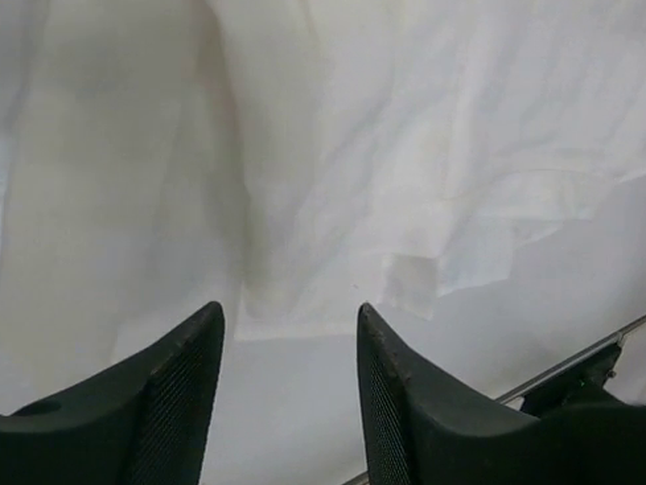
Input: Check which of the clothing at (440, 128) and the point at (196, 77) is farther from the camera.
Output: The clothing at (440, 128) is further.
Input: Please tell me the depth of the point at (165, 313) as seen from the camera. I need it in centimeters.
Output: That's 23.1 cm.
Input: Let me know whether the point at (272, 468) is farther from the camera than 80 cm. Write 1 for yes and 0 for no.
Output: 0
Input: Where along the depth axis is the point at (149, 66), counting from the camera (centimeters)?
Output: Looks like 17.8 cm.
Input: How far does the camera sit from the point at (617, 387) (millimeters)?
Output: Looks like 734 mm.
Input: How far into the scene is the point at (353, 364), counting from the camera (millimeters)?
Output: 336 mm, roughly.
